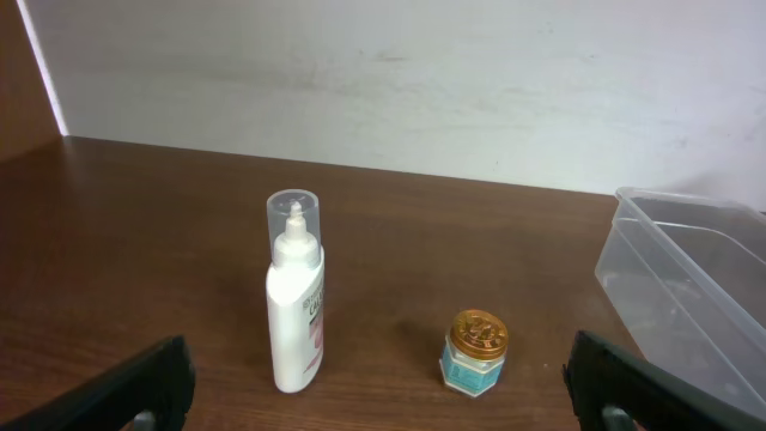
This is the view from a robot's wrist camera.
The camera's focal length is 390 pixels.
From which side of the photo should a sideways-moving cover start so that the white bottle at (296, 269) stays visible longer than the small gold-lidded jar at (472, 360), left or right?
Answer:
Right.
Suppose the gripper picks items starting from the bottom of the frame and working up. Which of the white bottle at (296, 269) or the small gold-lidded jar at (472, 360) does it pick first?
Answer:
The small gold-lidded jar.
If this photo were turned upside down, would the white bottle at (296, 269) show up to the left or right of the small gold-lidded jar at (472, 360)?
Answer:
Right.
